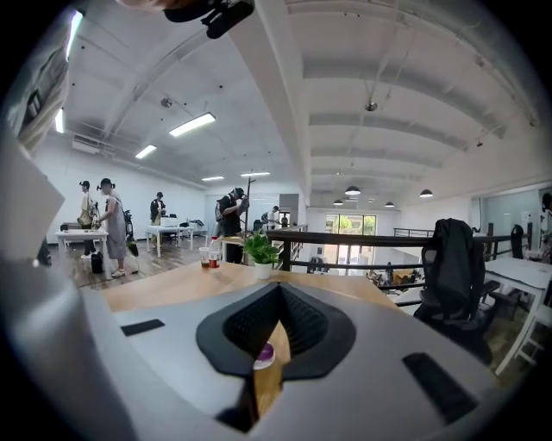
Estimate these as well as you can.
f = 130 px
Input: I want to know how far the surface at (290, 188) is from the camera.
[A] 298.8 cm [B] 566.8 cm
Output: [B] 566.8 cm
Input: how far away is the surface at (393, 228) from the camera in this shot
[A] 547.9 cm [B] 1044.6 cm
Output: [A] 547.9 cm
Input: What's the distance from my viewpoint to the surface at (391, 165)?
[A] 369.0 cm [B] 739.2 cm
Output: [A] 369.0 cm
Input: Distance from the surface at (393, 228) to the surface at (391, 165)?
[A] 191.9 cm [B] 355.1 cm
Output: [B] 355.1 cm
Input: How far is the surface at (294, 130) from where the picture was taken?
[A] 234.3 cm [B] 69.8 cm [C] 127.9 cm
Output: [C] 127.9 cm
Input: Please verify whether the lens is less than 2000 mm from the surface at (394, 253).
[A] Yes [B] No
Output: [B] No
